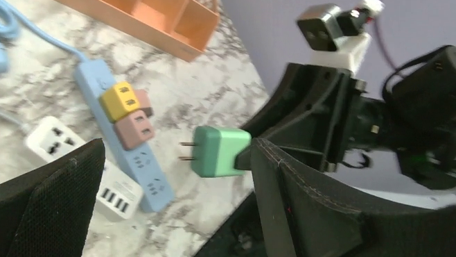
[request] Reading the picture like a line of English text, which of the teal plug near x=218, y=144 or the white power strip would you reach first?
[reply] the white power strip
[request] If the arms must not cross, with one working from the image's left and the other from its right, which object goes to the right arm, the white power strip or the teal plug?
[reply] the teal plug
